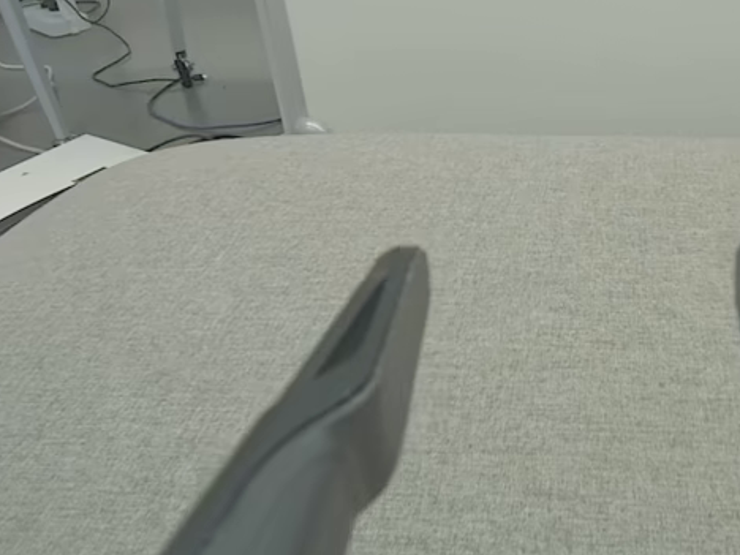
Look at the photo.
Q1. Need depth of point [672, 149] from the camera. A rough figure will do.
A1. 38cm.

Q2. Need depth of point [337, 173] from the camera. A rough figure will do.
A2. 40cm.

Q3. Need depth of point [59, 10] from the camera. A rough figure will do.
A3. 174cm.

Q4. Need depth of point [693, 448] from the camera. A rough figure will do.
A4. 22cm.

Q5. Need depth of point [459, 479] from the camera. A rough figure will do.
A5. 23cm.

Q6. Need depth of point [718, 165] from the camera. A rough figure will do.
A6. 36cm.

